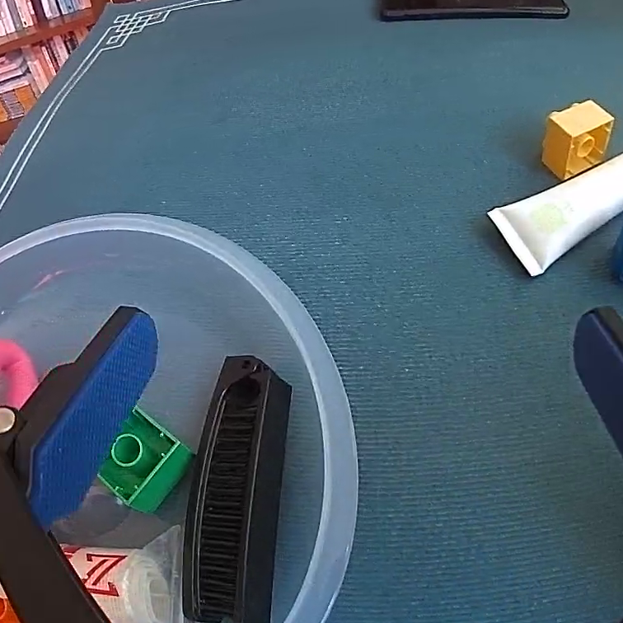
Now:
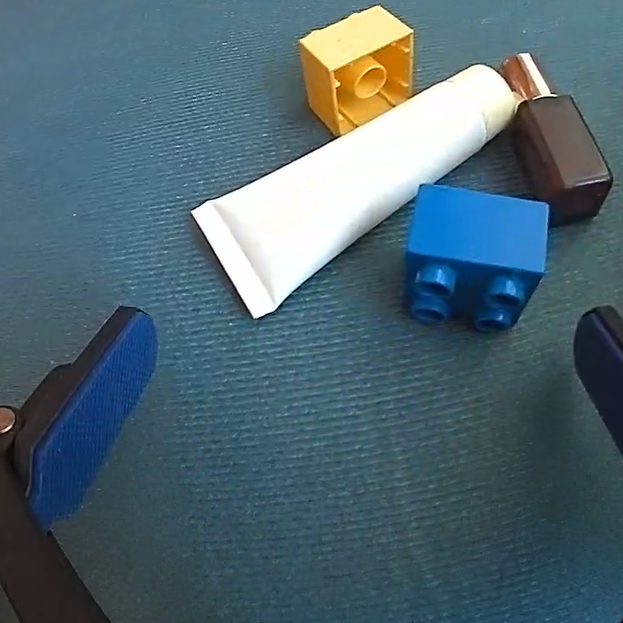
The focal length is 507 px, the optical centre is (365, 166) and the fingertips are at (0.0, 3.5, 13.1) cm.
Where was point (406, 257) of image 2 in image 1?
[617, 244]
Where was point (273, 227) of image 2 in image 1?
[541, 224]
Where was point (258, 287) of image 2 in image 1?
[532, 260]
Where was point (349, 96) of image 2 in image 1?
[574, 155]
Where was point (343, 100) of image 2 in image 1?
[572, 157]
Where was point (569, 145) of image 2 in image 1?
out of view
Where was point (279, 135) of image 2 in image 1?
[524, 177]
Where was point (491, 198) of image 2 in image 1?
out of view
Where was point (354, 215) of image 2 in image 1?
[586, 222]
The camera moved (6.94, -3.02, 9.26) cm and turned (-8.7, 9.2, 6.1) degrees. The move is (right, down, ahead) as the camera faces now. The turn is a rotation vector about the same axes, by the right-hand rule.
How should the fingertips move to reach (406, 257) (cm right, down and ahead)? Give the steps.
Match in image 1: (617, 244)
Lens distortion: too large to triangulate
Depth ≈ 10.9 cm
Right of the camera = (x - centre x) × depth / focal length = (406 - 365) × 10.9 / 507 = 0.9 cm
Down from the camera = (y - centre y) × depth / focal length = (257 - 166) × 10.9 / 507 = 2.0 cm
From the fingertips = (right, down, depth) - fingertips = (0.9, 2.0, 10.9) - (0.0, 3.5, 13.1) = (0.9, -1.5, -2.2) cm
If I closed now, would that point be between the fingertips? no
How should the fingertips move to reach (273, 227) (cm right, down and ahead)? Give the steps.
Match in image 1: (541, 224)
Lens distortion: too large to triangulate
Depth ≈ 13.4 cm
Right of the camera = (x - centre x) × depth / focal length = (273 - 365) × 13.4 / 507 = -2.4 cm
Down from the camera = (y - centre y) × depth / focal length = (227 - 166) × 13.4 / 507 = 1.6 cm
From the fingertips = (right, down, depth) - fingertips = (-2.4, 1.6, 13.4) - (0.0, 3.5, 13.1) = (-2.4, -1.9, 0.3) cm
If I closed now, would that point be between the fingertips? maybe
